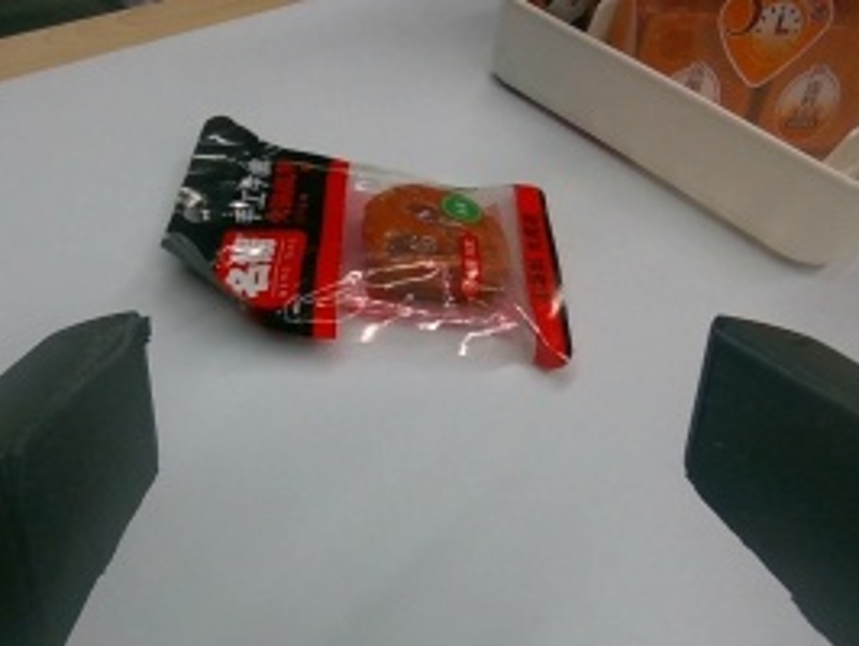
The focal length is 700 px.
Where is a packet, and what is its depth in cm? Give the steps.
Position in the image: (356, 250)
Endpoints: (177, 206), (561, 293)
Span in the image = sqrt((561 - 177)^2 + (293 - 206)^2) = 394 px
Actual span: about 15.7 cm
Depth = focal length * actual span / span in the image = 700 * 15.7 / 394 = 27.9 cm
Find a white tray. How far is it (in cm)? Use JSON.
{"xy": [812, 205], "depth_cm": 30.7}
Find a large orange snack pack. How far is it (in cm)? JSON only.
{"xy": [779, 56], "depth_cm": 34.0}
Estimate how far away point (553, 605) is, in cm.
20.7
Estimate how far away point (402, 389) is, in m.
0.251
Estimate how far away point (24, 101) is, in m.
0.326
